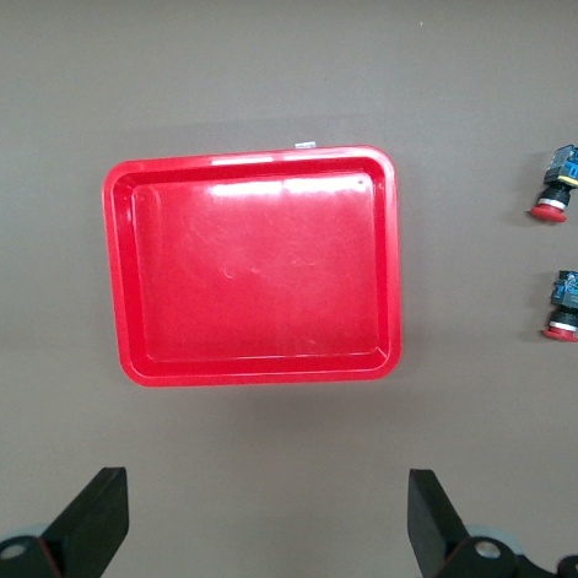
To touch the red tray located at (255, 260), the robot must shift its gripper 4 centimeters to the left, 7 centimeters up and 41 centimeters forward.
